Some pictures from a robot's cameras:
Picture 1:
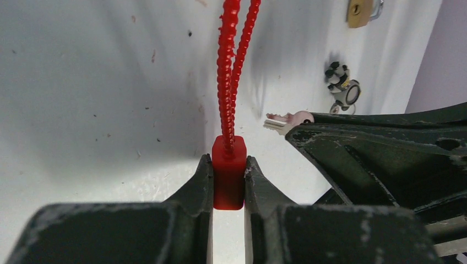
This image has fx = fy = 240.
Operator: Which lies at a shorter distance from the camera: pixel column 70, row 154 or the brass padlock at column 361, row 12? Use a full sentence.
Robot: Depth-wise, of pixel column 70, row 154 and the brass padlock at column 361, row 12, the nearer is pixel column 70, row 154.
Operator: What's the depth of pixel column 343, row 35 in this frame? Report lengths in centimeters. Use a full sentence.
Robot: The camera is separated from pixel column 343, row 35 by 22.8 cm.
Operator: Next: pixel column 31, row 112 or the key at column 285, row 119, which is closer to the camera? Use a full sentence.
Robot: Between the key at column 285, row 119 and pixel column 31, row 112, the nearer to the camera turns out to be pixel column 31, row 112.
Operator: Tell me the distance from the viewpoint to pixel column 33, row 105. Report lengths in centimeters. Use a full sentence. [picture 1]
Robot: The scene depth at pixel column 33, row 105 is 8.6 cm.
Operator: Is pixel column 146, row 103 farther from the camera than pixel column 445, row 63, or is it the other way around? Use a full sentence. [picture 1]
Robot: Between pixel column 146, row 103 and pixel column 445, row 63, the more distant from the lens is pixel column 445, row 63.
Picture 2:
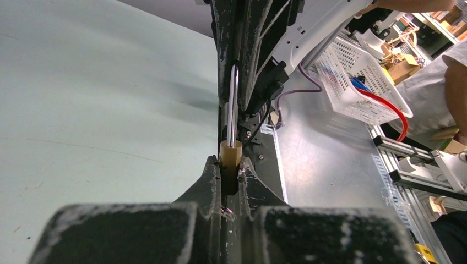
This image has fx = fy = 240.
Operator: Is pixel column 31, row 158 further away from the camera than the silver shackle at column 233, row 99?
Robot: Yes.
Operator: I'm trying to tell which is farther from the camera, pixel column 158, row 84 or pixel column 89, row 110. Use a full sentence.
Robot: From the camera's viewpoint, the farther of pixel column 158, row 84 and pixel column 89, row 110 is pixel column 158, row 84.
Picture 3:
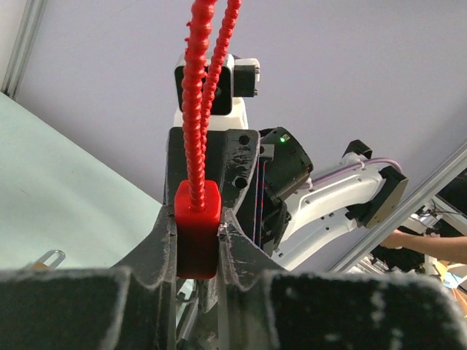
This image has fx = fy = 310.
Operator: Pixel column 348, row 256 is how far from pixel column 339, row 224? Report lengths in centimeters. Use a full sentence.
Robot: Pixel column 339, row 224 and pixel column 348, row 256 sit about 37.4 cm from each other.
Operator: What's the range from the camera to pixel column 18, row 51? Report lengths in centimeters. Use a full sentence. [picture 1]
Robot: Looking through the camera, pixel column 18, row 51 is about 7.9 cm away.
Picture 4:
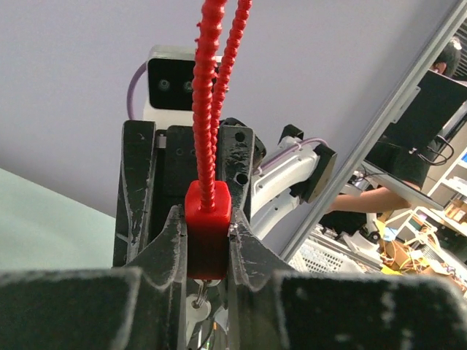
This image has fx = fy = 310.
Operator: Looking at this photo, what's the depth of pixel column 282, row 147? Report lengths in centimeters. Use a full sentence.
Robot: From where the picture was taken, pixel column 282, row 147 is about 48.4 cm away.
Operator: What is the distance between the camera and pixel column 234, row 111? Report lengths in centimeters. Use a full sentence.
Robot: In this image, the depth of pixel column 234, row 111 is roughly 74.8 cm.
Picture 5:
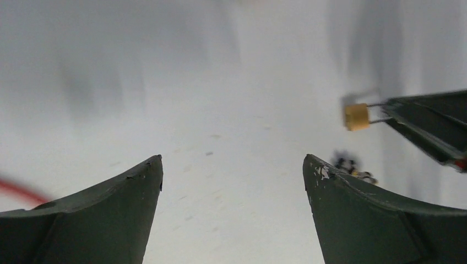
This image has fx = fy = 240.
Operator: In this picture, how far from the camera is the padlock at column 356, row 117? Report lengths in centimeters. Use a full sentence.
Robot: The padlock at column 356, row 117 is at a depth of 27.9 cm.
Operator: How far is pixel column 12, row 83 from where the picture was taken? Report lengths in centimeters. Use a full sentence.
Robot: The z-distance from the camera to pixel column 12, row 83 is 15.1 cm.
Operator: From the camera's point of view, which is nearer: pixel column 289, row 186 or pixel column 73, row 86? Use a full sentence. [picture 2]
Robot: Between pixel column 289, row 186 and pixel column 73, row 86, the lens is nearest to pixel column 73, row 86.
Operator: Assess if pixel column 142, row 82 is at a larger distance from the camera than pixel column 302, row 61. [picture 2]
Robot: No.
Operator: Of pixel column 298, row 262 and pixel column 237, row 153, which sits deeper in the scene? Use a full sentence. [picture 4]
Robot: Between pixel column 298, row 262 and pixel column 237, row 153, the more distant from the lens is pixel column 298, row 262.
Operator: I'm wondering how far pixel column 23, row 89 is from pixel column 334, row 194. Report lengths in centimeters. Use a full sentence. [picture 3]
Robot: The segment joining pixel column 334, row 194 and pixel column 23, row 89 has a length of 88.1 cm.
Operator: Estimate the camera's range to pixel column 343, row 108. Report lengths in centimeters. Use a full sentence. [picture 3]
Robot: The distance between the lens and pixel column 343, row 108 is 72.9 cm.
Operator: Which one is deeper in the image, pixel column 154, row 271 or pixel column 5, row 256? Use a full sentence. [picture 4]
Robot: Of pixel column 5, row 256 and pixel column 154, row 271, the one sitting further away is pixel column 5, row 256.
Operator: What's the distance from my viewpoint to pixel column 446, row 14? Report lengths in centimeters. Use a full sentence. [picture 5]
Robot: The camera is separated from pixel column 446, row 14 by 37.2 cm.
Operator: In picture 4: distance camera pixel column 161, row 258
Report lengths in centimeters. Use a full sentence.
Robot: Pixel column 161, row 258 is at a depth of 8.5 cm.
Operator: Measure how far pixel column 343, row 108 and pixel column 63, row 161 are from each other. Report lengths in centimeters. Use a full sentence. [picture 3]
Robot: Taking depth into account, pixel column 343, row 108 and pixel column 63, row 161 are 66.5 cm apart.
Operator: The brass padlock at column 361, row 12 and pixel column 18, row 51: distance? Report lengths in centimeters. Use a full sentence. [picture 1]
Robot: Going straight from the brass padlock at column 361, row 12 to pixel column 18, row 51 covers 25.0 cm.
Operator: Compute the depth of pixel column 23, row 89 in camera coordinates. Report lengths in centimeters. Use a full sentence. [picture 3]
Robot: Seen from the camera, pixel column 23, row 89 lies at a depth of 83.6 cm.
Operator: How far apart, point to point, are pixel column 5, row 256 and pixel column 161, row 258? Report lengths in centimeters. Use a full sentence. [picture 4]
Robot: The 3D distance between pixel column 5, row 256 and pixel column 161, row 258 comes to 58.9 cm.
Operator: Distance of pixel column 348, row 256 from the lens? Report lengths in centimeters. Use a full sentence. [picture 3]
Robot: The image puts pixel column 348, row 256 at a depth of 83.4 cm.
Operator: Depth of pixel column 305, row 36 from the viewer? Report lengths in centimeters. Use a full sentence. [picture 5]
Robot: Looking through the camera, pixel column 305, row 36 is about 25.3 cm away.
